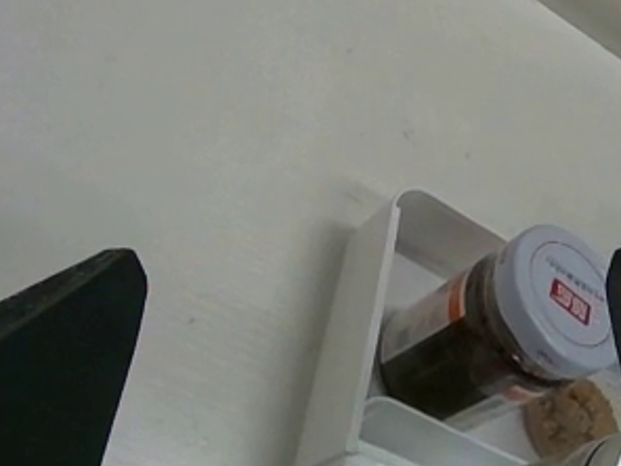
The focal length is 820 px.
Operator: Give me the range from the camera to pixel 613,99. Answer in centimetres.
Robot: 60.2 centimetres
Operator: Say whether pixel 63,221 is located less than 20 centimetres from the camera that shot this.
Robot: No
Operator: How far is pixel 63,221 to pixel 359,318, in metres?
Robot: 0.123 metres
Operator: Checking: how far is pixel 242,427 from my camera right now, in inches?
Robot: 13.0 inches
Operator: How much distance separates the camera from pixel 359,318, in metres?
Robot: 0.342 metres
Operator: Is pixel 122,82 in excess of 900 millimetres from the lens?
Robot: No
